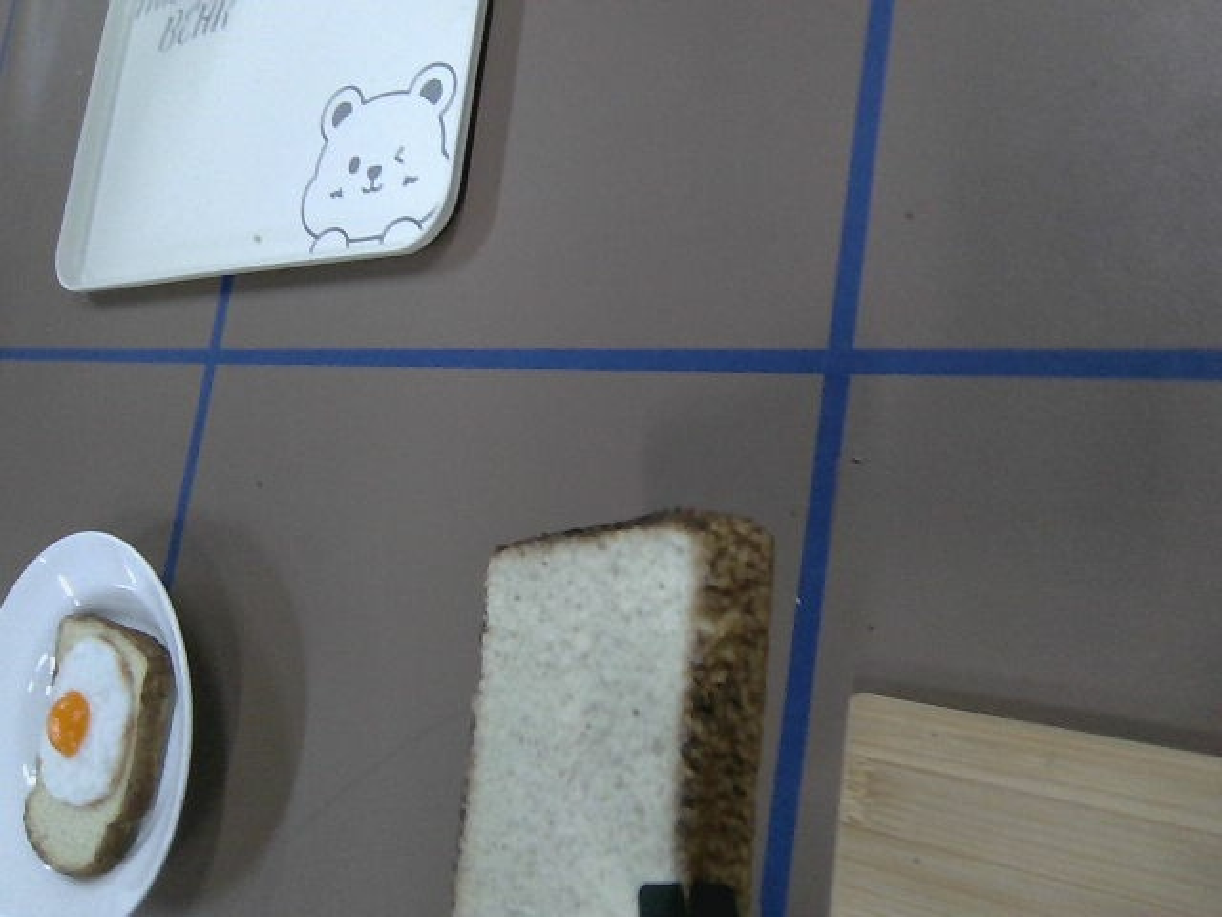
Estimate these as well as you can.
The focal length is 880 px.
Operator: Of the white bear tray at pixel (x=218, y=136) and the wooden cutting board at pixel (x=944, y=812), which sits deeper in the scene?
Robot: The white bear tray
